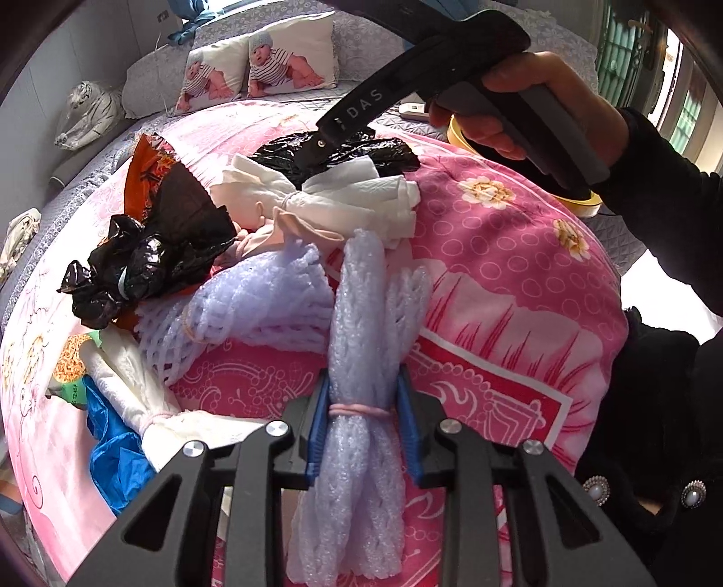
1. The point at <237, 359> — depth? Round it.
It's roughly 0.15 metres from the lens.
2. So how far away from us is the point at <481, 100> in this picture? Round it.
It's 0.12 metres away.
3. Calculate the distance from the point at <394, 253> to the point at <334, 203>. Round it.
0.05 metres
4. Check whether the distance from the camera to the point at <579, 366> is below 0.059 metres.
No
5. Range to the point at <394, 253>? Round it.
Roughly 0.17 metres from the viewpoint.
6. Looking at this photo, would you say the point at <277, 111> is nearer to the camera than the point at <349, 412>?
No
